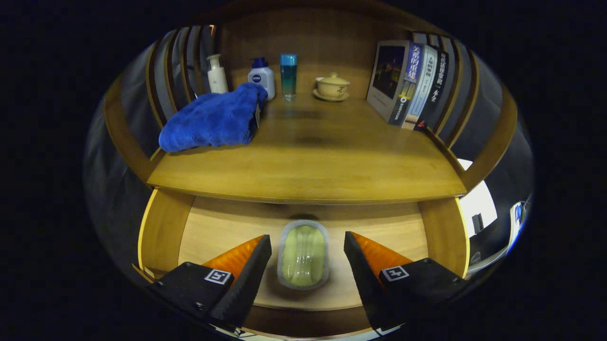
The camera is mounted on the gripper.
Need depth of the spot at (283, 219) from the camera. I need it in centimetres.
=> 26.9 cm
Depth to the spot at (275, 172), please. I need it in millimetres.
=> 178 mm
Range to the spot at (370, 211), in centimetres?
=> 28.0 cm
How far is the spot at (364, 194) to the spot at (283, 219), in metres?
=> 0.164 m
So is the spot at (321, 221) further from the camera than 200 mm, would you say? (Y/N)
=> Y
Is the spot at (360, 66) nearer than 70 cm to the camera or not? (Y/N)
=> Y
